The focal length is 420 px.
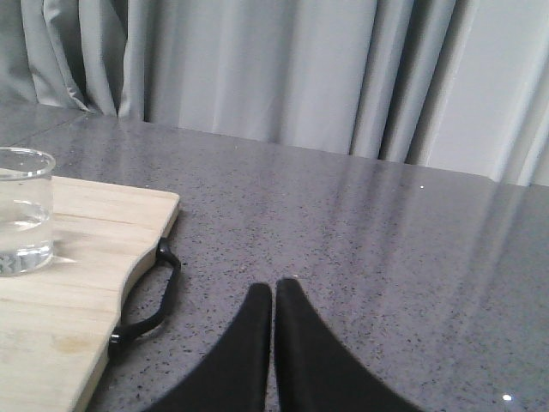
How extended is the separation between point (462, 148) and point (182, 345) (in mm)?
610

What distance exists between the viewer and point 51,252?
0.26 metres

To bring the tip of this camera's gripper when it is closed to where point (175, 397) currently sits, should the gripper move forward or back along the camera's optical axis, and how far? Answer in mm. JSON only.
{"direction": "back", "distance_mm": 53}

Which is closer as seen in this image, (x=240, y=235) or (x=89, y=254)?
(x=89, y=254)

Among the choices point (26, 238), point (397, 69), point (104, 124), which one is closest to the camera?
point (26, 238)

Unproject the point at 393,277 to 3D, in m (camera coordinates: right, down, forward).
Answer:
(0.094, 0.066, 0.344)

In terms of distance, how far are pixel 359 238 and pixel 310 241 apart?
0.05m

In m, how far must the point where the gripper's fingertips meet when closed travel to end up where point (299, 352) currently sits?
0.04

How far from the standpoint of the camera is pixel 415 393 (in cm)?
23.0

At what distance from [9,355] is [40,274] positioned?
0.214 ft

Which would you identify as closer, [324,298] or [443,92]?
[324,298]

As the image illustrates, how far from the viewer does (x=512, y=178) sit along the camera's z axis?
27.71 inches

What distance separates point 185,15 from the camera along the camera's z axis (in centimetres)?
64.7

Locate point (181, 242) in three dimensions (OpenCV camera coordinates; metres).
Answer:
(-0.078, 0.037, 0.339)

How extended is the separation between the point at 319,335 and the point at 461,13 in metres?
0.69

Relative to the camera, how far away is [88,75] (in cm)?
65.6

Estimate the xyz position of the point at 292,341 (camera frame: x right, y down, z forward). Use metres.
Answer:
(0.003, 0.028, 0.083)

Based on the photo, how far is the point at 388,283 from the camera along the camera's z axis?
0.33 metres

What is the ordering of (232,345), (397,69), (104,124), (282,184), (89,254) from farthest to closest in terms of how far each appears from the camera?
1. (397,69)
2. (104,124)
3. (282,184)
4. (89,254)
5. (232,345)

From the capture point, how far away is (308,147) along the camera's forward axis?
0.71 m

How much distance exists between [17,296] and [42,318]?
25mm

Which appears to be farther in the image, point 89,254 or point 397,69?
point 397,69

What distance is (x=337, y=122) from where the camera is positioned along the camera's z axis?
0.69m

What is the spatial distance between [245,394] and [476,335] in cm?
27.2

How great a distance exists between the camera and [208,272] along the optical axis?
1.003ft

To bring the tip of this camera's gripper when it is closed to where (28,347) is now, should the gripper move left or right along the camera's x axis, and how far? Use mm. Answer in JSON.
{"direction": "left", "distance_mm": 113}

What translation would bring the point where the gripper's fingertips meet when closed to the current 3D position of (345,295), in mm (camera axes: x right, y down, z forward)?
(49, 40, 190)
